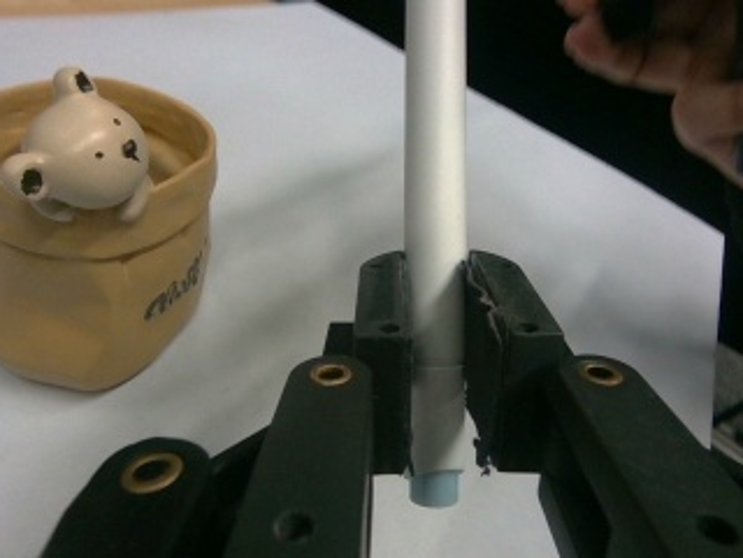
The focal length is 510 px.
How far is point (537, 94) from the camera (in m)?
0.998
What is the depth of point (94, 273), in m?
0.143
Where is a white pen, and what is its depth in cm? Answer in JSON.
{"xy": [435, 152], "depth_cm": 8.8}
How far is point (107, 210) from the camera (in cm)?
13.2
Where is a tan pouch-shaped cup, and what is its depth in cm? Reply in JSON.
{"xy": [70, 259], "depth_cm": 13.8}
